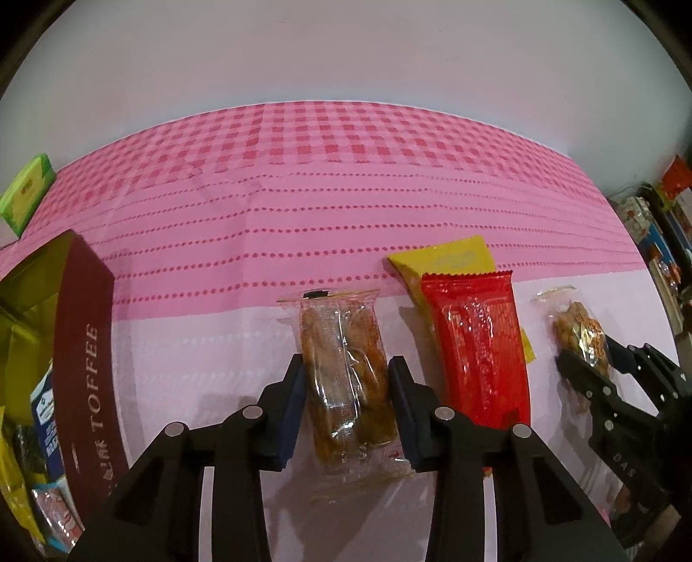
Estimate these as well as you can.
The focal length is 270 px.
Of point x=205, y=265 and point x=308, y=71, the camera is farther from point x=308, y=71.
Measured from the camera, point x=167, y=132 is 23.9 centimetres away.
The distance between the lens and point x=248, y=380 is 12.1 centimetres.
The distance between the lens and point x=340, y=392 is 10.1 centimetres.
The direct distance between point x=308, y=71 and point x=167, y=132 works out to 19.9 centimetres.
